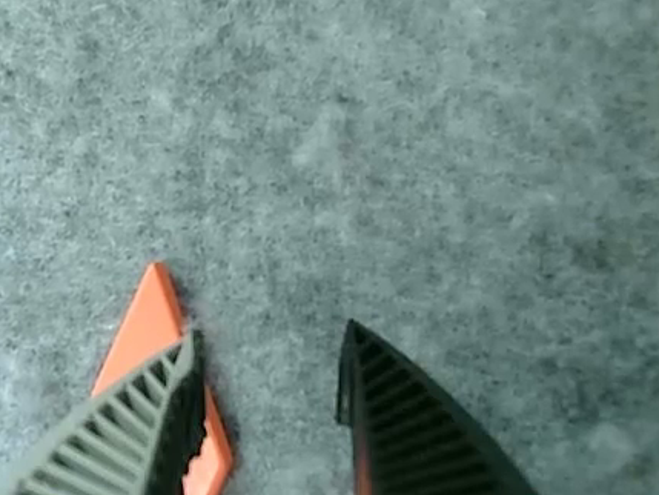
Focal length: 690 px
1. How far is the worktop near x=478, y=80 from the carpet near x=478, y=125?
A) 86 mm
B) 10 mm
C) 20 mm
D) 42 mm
B
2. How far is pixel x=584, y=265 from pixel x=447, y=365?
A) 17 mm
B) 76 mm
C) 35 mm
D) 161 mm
C
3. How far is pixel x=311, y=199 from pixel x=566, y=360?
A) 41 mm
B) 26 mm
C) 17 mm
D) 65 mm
D
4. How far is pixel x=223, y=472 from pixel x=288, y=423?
18 mm
